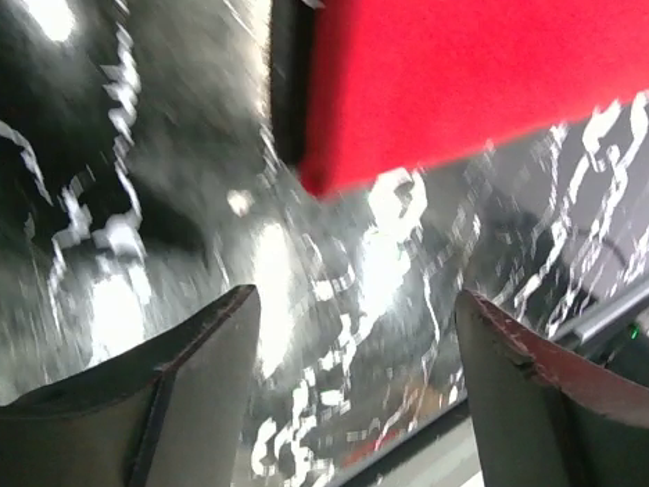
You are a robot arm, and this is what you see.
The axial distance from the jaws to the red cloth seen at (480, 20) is 2.2 in.
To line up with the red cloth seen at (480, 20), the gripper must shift right.
